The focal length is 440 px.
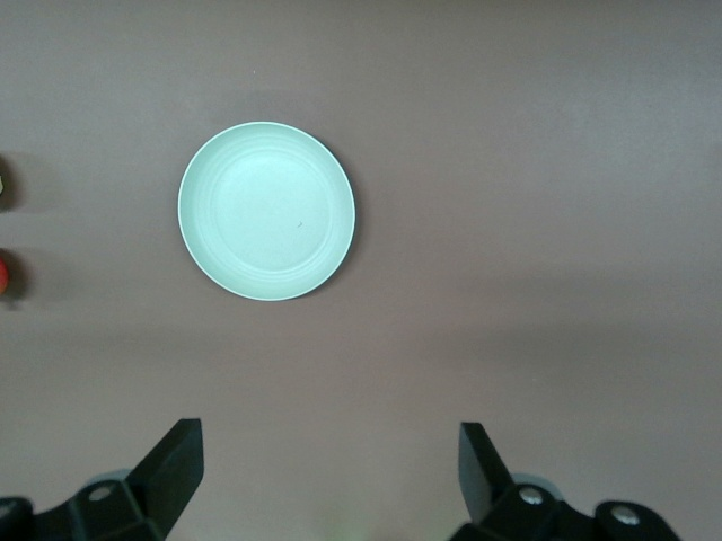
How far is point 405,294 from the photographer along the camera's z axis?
0.589m

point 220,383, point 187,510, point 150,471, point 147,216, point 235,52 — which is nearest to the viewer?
point 150,471

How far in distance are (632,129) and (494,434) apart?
0.444 meters

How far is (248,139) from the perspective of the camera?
1.797 ft

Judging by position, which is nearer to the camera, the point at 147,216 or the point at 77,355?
the point at 147,216

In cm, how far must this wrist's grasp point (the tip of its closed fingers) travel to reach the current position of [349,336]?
44.0

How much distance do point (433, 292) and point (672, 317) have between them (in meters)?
0.322

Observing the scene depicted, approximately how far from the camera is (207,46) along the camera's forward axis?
0.540m

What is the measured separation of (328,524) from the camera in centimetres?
66.0

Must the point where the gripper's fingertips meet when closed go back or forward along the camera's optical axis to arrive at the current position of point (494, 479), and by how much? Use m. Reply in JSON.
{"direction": "back", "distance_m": 0.050}

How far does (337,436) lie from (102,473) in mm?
370

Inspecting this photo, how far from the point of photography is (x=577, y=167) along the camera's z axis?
0.551m

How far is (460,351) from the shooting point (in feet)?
1.968

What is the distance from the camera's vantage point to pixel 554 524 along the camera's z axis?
97 mm

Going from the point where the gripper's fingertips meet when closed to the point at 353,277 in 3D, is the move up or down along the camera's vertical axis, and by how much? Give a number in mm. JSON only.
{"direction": "up", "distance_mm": 52}

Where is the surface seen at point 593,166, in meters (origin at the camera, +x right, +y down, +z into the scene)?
(0.292, -0.135, 0.550)

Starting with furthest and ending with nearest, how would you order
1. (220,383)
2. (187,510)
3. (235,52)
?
(187,510) > (220,383) > (235,52)

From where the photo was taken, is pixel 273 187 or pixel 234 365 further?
pixel 234 365

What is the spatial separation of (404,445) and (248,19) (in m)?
0.604

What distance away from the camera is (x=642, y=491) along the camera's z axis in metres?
0.629

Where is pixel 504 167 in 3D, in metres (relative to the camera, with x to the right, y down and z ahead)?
(0.179, -0.134, 0.554)

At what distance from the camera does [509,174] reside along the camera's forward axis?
1.823ft

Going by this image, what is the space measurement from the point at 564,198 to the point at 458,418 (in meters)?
0.332

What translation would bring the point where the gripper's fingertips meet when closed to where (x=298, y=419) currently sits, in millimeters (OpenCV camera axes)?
(-84, 153, 465)

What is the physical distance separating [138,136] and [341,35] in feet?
0.956

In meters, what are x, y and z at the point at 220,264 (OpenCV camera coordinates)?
(-0.191, -0.011, 0.580)

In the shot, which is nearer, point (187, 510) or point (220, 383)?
point (220, 383)
